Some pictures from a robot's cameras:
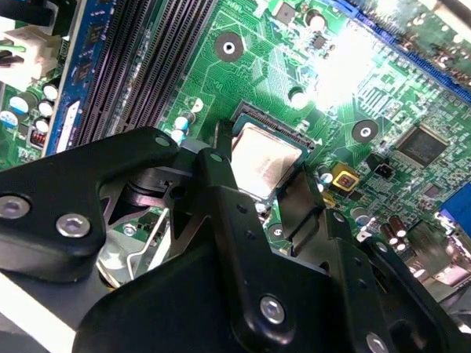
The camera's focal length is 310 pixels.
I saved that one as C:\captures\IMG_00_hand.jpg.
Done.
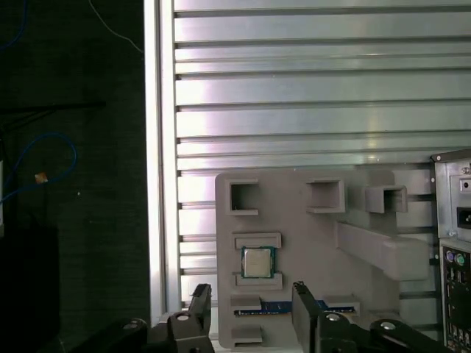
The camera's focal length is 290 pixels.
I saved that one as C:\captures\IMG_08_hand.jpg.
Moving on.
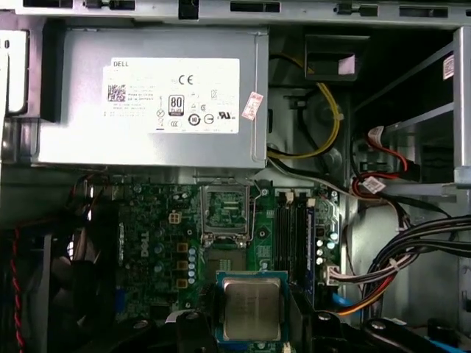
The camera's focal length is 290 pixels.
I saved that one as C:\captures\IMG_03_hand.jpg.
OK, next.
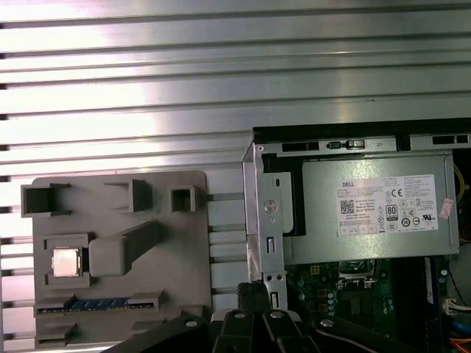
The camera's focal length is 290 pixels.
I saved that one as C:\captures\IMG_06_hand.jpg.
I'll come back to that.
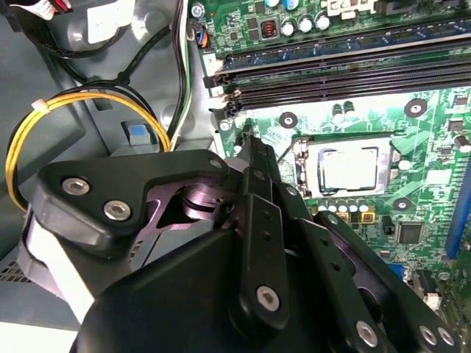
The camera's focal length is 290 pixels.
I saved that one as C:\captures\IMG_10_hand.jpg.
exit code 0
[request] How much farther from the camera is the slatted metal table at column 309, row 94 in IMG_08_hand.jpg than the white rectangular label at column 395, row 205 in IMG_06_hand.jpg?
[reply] 142 millimeters
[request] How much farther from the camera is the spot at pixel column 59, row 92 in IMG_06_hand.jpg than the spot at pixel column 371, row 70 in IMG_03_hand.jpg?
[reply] 141 millimeters
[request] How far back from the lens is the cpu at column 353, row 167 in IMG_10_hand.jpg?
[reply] 194 millimeters
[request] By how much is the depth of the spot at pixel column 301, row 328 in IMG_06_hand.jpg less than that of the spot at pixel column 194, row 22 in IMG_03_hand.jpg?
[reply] 54 millimeters
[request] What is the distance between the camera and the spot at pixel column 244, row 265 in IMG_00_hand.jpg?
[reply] 70 millimeters
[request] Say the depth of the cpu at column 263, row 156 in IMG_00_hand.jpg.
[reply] 147 millimeters
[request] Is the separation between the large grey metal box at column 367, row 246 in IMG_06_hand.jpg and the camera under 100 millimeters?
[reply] no
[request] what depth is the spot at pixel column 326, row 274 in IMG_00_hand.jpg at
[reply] 91 millimeters
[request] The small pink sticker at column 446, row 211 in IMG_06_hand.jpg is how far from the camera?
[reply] 220 millimeters
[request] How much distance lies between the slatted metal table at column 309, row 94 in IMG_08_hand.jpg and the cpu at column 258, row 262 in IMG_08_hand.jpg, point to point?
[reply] 212 millimeters
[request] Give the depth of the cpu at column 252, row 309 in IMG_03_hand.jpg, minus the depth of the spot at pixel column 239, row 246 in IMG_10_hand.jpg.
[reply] 67 millimeters
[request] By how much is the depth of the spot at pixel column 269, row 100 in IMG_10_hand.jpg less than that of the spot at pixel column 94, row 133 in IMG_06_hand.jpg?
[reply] 193 millimeters
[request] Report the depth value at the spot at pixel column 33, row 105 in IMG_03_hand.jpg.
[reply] 152 millimeters
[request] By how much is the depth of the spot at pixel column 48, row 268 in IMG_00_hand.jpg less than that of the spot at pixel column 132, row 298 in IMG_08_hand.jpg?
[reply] 1125 millimeters
